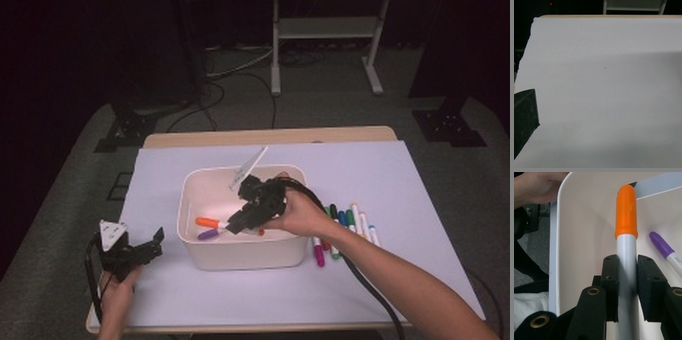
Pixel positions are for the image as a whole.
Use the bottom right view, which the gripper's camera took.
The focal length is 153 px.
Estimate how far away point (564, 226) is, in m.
0.12
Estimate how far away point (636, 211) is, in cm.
14.2
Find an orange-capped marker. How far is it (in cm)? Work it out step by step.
Position in the image: (626, 214)
Opposite edges: (616, 211), (636, 211)
Span in the image = 636 - 616 = 20 px
True span ≈ 1.8 cm
Distance from the camera = focal length × true span / span in the image = 153 × 1.8 / 20 = 13.8 cm
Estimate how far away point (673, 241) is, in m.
0.24
